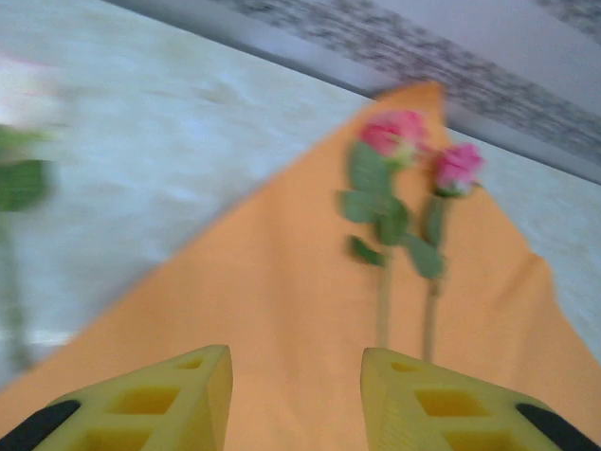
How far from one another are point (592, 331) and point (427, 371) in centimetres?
61.7

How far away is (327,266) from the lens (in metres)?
0.371

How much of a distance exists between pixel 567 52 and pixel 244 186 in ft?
1.087

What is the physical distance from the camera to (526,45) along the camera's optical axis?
35.2cm

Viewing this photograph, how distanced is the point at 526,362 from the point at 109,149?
52.8 cm

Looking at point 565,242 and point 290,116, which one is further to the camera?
point 565,242

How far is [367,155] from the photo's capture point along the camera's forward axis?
39.5 cm

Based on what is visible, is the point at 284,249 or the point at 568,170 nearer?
the point at 284,249

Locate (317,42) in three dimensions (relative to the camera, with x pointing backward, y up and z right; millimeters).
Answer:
(-374, 184, 17)

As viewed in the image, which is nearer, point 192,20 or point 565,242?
point 192,20

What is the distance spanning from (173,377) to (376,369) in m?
0.042

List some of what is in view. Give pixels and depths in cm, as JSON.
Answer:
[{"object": "orange sheet", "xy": [282, 282], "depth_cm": 34.6}]

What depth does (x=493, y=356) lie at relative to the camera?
44.6cm

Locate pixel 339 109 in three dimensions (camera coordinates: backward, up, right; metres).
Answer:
(-0.412, 0.128, 0.043)

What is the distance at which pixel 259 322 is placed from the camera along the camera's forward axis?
0.331 meters

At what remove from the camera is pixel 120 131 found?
31.3 centimetres

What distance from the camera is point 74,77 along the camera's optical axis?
0.305 meters

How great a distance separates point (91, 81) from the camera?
12.20 inches
